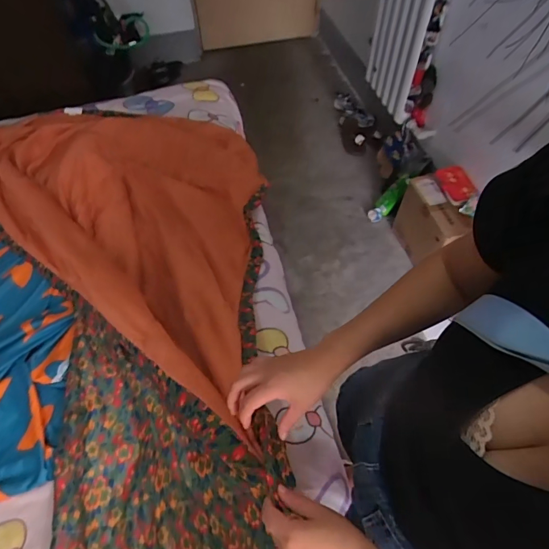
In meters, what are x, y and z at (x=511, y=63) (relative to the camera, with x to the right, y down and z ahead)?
(0.932, -0.831, 1.528)

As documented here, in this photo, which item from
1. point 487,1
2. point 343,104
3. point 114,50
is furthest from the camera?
point 343,104

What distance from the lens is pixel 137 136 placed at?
1.296 metres

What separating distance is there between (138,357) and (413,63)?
6.742 feet

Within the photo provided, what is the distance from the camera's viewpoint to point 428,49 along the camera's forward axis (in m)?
1.784

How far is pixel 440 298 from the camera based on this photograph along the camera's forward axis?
46.8 cm

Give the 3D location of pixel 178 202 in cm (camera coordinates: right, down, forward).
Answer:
(-29.1, -21.7, 117.1)

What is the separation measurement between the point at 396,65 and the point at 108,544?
238.0 centimetres

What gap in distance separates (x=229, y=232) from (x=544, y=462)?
100.2 cm

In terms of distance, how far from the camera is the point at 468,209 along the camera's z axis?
155.8 centimetres

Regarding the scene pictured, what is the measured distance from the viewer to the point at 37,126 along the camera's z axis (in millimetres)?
1371

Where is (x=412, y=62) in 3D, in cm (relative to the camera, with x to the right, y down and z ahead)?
(72.1, -110.6, 202.2)

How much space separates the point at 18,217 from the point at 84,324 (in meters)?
0.486

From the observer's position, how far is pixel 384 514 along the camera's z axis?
43.8 centimetres

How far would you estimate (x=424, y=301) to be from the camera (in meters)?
0.471

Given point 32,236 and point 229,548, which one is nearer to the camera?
point 229,548

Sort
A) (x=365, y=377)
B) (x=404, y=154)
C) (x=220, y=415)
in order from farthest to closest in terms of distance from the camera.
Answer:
1. (x=404, y=154)
2. (x=365, y=377)
3. (x=220, y=415)

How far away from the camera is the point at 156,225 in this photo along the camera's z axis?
1119 millimetres

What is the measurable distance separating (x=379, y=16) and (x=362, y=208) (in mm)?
1139

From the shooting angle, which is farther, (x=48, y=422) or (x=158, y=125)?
(x=158, y=125)

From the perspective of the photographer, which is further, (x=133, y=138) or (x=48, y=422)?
(x=133, y=138)

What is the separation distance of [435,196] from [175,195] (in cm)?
107.2

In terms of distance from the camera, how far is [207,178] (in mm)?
1257
